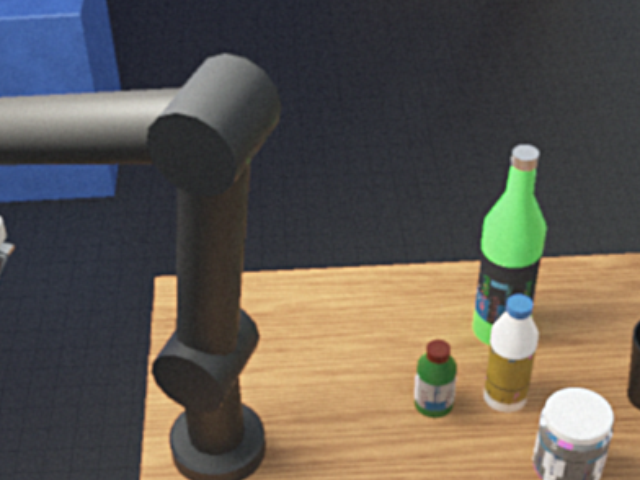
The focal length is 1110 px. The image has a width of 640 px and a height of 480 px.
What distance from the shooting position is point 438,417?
4.665 ft

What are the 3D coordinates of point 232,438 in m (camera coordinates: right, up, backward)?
(-0.106, -0.241, -1.329)

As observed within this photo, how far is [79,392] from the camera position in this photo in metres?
2.334

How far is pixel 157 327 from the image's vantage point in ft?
5.091

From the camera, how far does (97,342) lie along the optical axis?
96.26 inches

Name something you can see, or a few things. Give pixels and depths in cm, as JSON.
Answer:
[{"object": "bottle", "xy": [510, 245], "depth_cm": 139.2}]

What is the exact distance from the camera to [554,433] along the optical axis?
4.218ft

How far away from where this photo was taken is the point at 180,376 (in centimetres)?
122.9

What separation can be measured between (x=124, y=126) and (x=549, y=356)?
72.2cm

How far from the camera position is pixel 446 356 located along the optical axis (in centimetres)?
136.4

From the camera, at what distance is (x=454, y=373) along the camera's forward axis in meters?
1.382

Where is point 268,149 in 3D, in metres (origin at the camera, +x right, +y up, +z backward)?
(-0.138, 0.240, -2.963)

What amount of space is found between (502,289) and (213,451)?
0.427m
